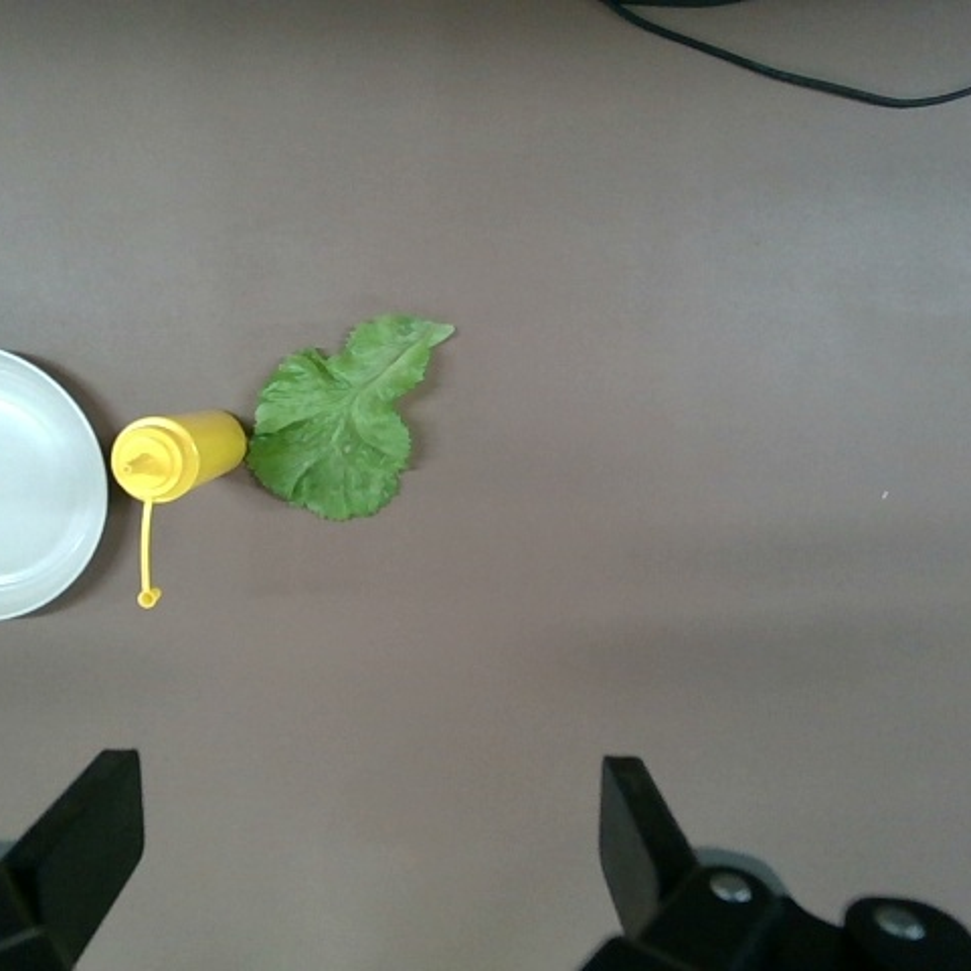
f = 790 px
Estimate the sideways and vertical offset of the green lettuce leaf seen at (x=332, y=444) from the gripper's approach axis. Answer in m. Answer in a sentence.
The sideways and vertical offset from the gripper's axis to the green lettuce leaf seen at (x=332, y=444) is 0.054 m left and 0.046 m up.

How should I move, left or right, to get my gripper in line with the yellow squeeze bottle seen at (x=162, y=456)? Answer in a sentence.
For alignment with the yellow squeeze bottle seen at (x=162, y=456), the direction of travel is left.

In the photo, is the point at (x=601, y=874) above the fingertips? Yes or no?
No.

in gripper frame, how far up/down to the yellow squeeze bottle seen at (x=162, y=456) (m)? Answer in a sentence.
The gripper's vertical error to the yellow squeeze bottle seen at (x=162, y=456), expressed in its own frame, is 0.047 m up.

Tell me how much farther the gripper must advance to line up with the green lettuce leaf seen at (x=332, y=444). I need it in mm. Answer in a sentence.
The forward offset of the green lettuce leaf seen at (x=332, y=444) from the gripper's fingertips along the gripper's pointing direction is 397 mm.

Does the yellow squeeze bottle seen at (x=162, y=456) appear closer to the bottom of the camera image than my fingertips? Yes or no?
No.

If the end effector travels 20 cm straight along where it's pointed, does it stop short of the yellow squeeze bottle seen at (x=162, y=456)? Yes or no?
Yes.

